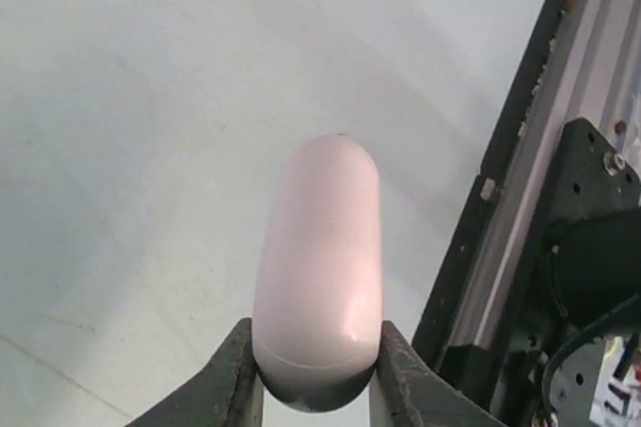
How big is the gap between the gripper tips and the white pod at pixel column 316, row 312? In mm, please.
39 millimeters.
